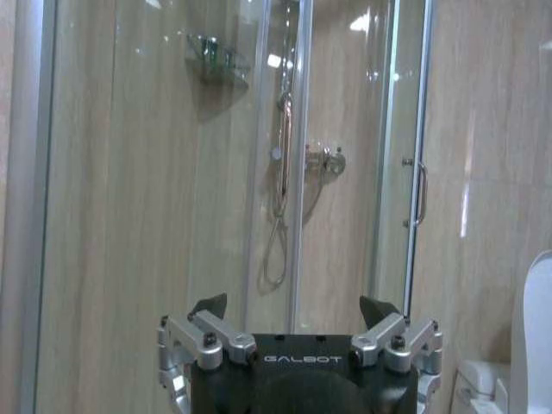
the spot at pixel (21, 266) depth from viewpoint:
43 cm
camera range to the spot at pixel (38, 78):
44 cm
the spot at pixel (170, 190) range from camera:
101 cm
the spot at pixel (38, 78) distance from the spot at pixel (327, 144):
101 cm
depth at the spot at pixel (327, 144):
126 cm
